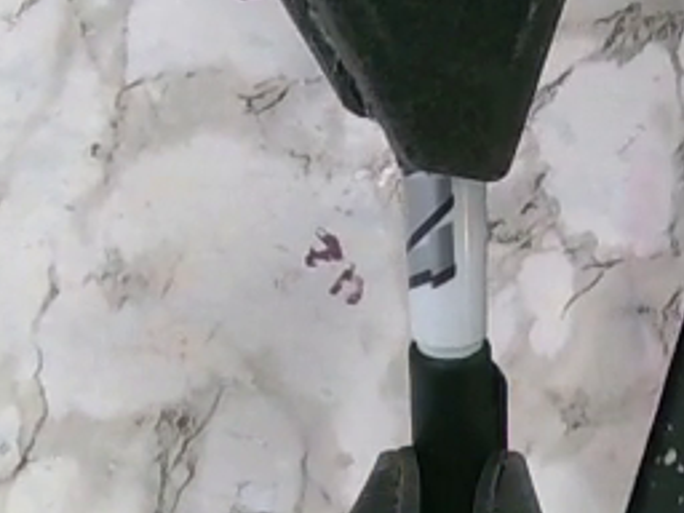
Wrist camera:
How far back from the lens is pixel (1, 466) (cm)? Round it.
approx. 27 centimeters

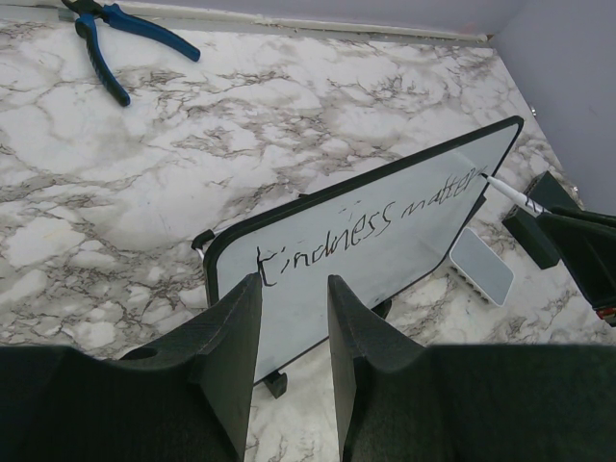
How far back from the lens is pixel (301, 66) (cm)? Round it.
approx. 53 centimeters

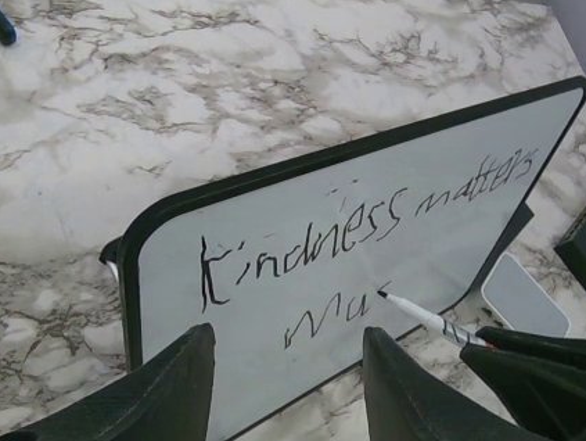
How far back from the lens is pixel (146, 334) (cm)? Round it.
approx. 20 centimeters

